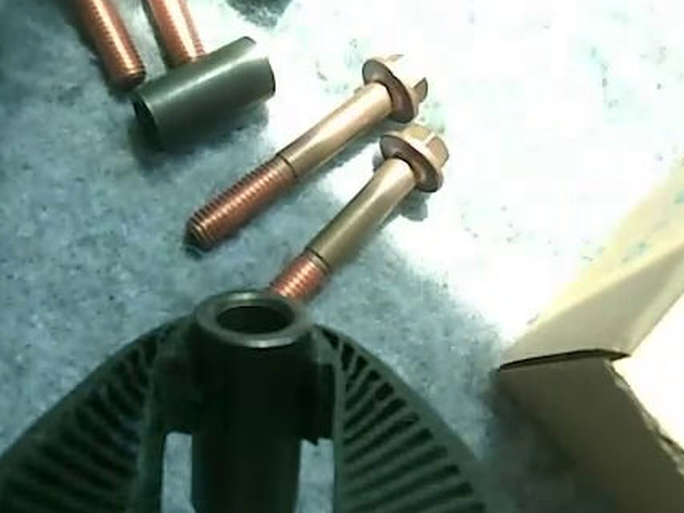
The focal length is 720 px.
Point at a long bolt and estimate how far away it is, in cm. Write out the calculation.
Position in the image: (394, 88)
Edge pixels: (211, 248), (413, 68)
Apparent size = √((413 - 211)² + (248 - 68)²) = 271 px
True size ≈ 7.1 cm
Distance = focal length · true size / apparent size = 720 · 7.1 / 271 = 18.9 cm
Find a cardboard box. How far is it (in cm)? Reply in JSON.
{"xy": [651, 366], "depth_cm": 13.9}
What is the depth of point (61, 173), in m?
0.181
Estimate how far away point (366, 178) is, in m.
0.196
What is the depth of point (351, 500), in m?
0.084
